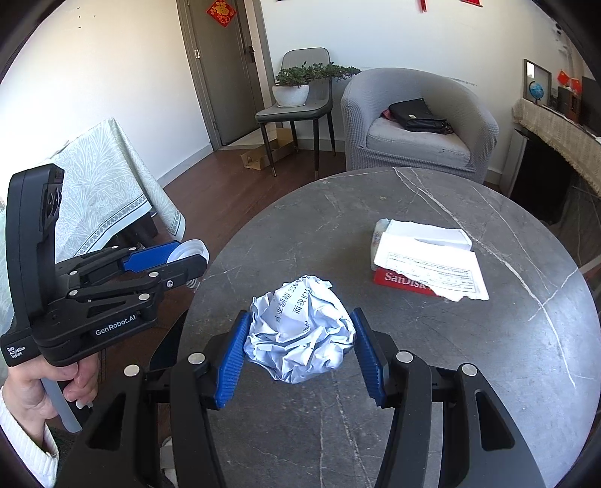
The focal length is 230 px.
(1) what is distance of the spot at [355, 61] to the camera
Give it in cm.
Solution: 105.1 centimeters
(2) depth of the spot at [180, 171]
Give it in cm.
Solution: 185.2 centimeters
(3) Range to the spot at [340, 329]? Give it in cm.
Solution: 9.6 centimeters
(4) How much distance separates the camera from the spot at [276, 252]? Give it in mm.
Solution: 224 millimeters
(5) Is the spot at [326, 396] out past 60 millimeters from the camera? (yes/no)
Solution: Yes
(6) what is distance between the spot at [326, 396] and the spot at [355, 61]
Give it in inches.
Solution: 64.3 inches
